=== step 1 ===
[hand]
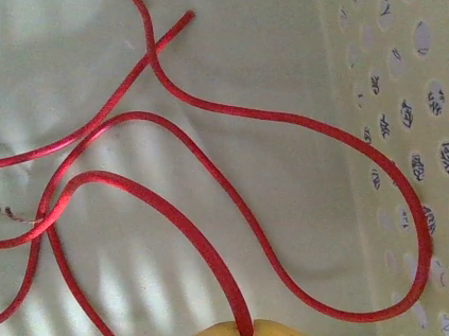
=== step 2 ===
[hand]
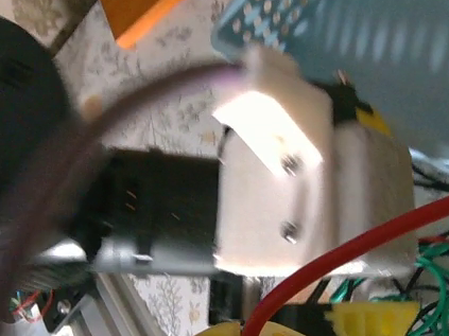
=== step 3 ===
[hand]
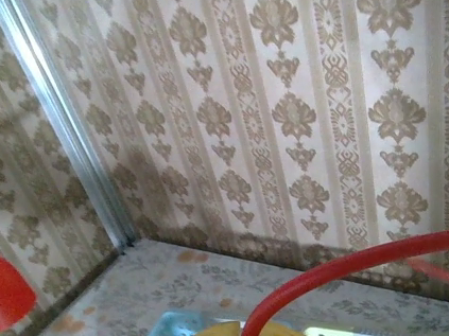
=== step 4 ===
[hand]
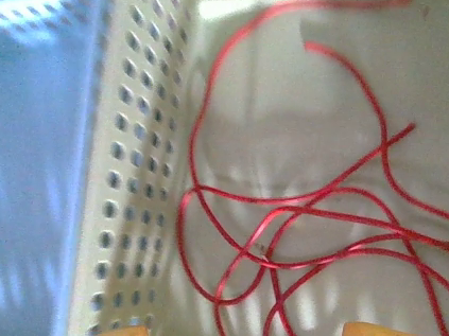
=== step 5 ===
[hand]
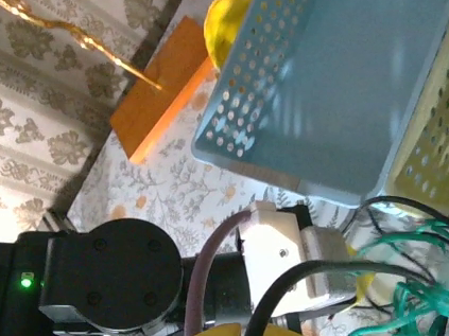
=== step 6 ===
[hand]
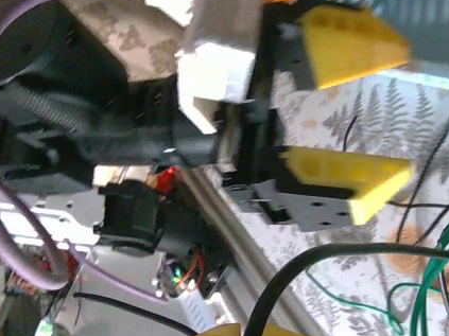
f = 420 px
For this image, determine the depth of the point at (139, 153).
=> 26cm
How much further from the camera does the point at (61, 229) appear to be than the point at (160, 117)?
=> 23cm
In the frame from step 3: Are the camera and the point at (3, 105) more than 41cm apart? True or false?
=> True
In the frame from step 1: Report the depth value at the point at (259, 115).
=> 16cm
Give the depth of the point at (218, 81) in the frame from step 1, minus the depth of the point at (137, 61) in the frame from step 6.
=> -60cm
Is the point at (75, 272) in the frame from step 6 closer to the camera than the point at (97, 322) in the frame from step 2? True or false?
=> False
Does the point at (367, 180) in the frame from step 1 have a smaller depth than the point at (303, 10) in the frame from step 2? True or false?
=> True
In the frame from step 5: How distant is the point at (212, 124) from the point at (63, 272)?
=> 25cm
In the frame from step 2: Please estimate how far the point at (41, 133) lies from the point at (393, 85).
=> 28cm
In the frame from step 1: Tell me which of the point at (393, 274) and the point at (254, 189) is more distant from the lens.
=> The point at (254, 189)
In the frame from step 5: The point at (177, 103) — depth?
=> 59cm
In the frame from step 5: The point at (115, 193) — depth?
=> 65cm
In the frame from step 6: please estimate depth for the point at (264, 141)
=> 24cm
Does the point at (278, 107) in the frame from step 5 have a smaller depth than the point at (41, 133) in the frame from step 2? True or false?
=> False
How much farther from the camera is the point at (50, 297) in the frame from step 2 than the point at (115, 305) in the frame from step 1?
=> 27cm
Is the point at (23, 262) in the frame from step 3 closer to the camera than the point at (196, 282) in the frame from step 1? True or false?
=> False
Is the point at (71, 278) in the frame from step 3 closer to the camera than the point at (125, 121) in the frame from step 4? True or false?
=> False
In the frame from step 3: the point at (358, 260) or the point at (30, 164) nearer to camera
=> The point at (358, 260)
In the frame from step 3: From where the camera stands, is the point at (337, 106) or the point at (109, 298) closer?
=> The point at (337, 106)
